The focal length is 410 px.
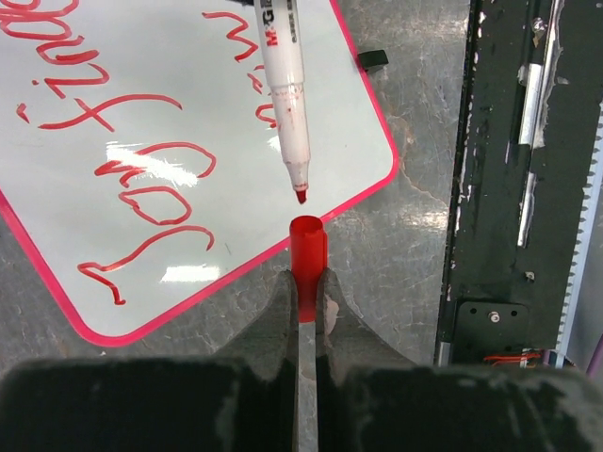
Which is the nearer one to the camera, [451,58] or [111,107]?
[111,107]

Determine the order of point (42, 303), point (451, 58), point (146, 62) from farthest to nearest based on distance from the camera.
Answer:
1. point (42, 303)
2. point (451, 58)
3. point (146, 62)

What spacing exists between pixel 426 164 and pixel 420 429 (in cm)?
37.7

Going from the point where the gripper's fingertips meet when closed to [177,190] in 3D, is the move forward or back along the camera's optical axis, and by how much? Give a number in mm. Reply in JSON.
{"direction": "forward", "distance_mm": 114}

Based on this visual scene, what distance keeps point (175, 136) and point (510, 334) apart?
1.210 ft

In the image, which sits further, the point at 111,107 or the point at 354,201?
the point at 354,201

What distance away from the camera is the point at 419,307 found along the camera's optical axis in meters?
0.42

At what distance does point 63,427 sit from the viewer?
0.103ft

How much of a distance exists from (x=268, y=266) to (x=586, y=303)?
323 mm

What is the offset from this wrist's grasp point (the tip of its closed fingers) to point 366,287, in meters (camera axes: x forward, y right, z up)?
(0.271, 0.065, -0.045)

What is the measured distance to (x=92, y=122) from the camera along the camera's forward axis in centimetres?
24.2

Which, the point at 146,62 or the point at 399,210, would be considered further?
the point at 399,210

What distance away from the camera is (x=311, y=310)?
10.2 cm

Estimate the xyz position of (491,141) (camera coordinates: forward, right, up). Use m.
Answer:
(0.370, 0.176, 0.078)

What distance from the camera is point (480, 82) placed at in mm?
359

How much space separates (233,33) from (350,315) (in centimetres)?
25.6

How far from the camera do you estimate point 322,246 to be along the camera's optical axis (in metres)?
0.13

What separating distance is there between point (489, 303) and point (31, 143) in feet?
1.31

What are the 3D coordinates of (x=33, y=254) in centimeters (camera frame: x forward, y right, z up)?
(22.4, -14.5, -1.6)

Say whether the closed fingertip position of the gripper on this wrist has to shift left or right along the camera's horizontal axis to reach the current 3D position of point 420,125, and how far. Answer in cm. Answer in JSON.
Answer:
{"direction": "right", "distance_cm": 10.8}

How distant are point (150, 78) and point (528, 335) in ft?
1.36

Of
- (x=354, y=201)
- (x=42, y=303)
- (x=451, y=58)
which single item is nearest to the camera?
(x=354, y=201)

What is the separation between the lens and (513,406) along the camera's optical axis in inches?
1.22

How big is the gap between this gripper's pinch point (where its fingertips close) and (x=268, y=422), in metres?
0.10

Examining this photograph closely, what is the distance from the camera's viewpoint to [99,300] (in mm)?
237

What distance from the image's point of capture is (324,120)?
32.3 centimetres

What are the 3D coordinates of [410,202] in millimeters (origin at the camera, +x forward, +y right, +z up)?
(394, 106, 22)
